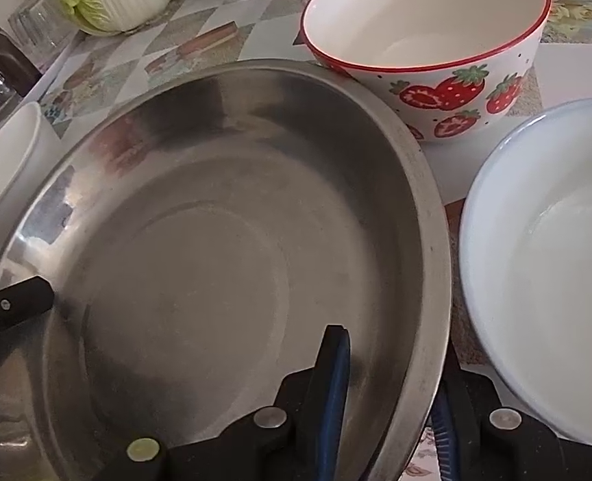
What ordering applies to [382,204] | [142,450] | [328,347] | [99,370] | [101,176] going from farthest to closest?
[101,176] > [99,370] > [382,204] > [328,347] > [142,450]

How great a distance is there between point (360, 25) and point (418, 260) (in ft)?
0.506

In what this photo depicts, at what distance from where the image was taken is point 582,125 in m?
0.110

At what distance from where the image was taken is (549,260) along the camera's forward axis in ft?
0.409

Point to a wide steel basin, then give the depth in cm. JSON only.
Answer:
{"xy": [210, 259], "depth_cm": 17.5}

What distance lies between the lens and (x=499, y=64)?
0.129 m

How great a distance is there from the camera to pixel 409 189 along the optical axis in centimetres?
11.5

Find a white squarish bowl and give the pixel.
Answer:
(1,183)

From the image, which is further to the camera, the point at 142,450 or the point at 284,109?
the point at 284,109

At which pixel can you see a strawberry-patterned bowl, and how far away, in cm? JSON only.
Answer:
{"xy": [429, 46], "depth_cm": 21.9}

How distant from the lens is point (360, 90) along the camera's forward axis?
0.472 ft

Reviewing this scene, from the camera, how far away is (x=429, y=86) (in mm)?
139

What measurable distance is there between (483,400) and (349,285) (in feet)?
0.223

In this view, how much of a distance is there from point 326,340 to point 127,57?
386 mm

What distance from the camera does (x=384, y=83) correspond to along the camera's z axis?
0.144 metres

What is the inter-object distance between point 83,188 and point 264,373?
0.493 ft

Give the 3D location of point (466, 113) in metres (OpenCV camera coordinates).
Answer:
(0.068, -0.052, 0.155)

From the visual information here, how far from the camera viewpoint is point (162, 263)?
185 mm

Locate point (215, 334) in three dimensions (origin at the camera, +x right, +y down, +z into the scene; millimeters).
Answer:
(-31, 35, 156)

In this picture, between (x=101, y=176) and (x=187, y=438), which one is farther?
(x=101, y=176)
